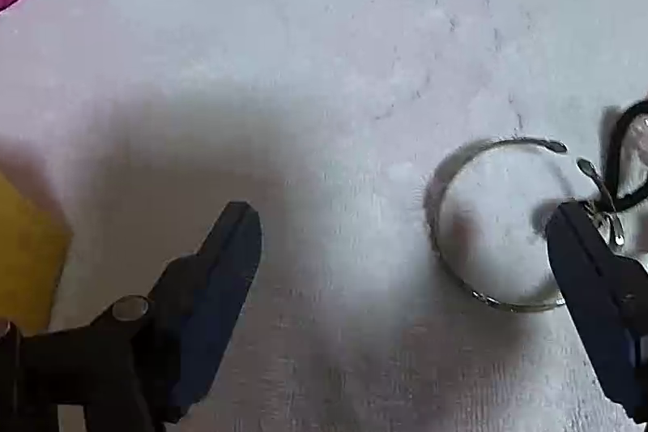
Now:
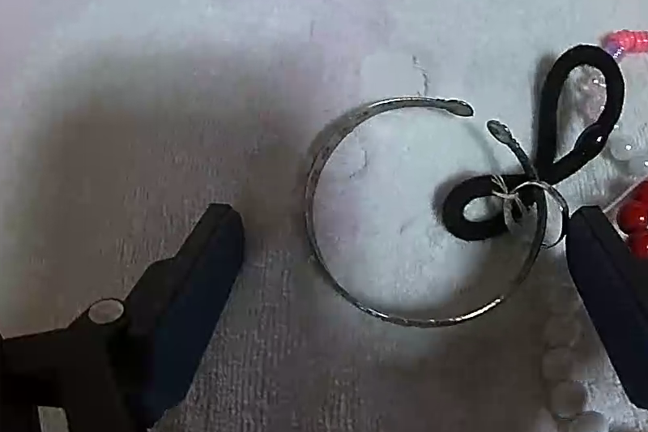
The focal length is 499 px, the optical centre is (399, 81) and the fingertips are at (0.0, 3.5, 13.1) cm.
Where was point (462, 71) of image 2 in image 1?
[547, 115]
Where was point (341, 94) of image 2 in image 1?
[453, 131]
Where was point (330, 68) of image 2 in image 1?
[443, 110]
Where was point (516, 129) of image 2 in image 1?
[591, 161]
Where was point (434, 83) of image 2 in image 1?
[526, 124]
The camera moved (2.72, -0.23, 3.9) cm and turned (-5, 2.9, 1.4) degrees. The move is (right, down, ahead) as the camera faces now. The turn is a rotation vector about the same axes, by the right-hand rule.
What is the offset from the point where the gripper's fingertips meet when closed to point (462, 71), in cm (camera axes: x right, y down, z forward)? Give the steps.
Same point in image 1: (547, 115)
Lens distortion: too large to triangulate
Depth by eye ≈ 14.9 cm
Right of the camera = (x − centre x) × depth / focal length = (462 − 399) × 14.9 / 499 = 1.9 cm
Down from the camera = (y − centre y) × depth / focal length = (71 − 81) × 14.9 / 499 = -0.3 cm
Offset = (right, down, depth) − fingertips = (1.9, -0.3, 14.9) − (0.0, 3.5, 13.1) = (1.9, -3.8, 1.8) cm
Would the fingertips close on that exact spot? no
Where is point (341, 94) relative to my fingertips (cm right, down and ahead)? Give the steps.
Same point in image 1: (453, 131)
Lens distortion: small
Without the rotation = (453, 131) rotated by (5, -2.9, -1.4) degrees = (428, 86)
Shift in x = 428 − 341 = 87 px
Pixels from centre = 428 − 399 = 29 px
Depth = (focal length × move right − pixels from centre × move ahead) / shift = (499 × 2.72 − 29 × 3.9) / 87 = (1357.28 − 113.1) / 87 = 1244.18 / 87 = 14.3 cm
Right of the camera = (x − centre x) × depth / focal length = (341 − 399) × 14.3 / 499 = -1.7 cm
Down from the camera = (y − centre y) × depth / focal length = (94 − 81) × 14.3 / 499 = 0.4 cm
Offset = (right, down, depth) − fingertips = (-1.7, 0.4, 14.3) − (0.0, 3.5, 13.1) = (-1.7, -3.1, 1.2) cm
Would the fingertips close on that exact spot? no
